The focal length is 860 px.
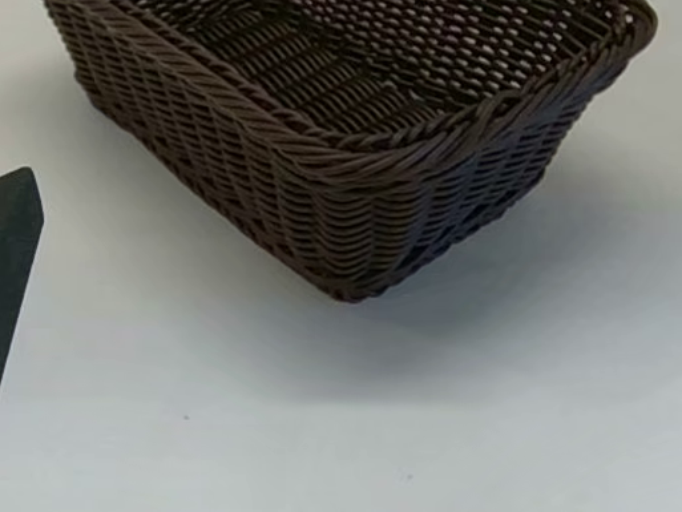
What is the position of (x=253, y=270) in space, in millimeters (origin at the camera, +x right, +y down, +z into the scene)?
(-41, 6, 393)

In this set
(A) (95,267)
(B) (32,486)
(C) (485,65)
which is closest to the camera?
(B) (32,486)

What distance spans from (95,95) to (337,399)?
248mm

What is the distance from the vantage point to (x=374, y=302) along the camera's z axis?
1.247 feet

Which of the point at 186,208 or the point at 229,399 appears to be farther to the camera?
the point at 186,208

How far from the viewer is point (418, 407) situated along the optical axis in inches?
13.27

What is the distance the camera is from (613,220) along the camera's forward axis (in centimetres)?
42.4

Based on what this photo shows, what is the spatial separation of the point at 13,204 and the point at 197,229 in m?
0.307

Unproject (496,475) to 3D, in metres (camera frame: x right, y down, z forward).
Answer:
(0.055, 0.079, 0.316)

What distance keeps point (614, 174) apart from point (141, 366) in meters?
0.260

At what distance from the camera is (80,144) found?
0.468 m

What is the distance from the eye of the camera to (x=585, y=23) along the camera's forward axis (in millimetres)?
409

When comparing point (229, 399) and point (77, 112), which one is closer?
point (229, 399)

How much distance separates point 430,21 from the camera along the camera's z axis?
0.486m

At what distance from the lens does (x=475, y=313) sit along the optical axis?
1.232 feet

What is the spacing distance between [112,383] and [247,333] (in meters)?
0.060

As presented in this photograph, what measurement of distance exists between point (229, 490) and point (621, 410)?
0.152 meters

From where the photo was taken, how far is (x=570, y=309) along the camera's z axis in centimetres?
37.9

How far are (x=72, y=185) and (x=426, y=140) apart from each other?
0.697ft

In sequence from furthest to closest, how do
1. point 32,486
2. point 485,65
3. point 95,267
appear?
point 485,65 → point 95,267 → point 32,486

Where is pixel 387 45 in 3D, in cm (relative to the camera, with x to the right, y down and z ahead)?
(2.7, -12.7, 51.6)

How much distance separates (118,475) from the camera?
0.312 meters

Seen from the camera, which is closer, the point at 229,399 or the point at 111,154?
the point at 229,399
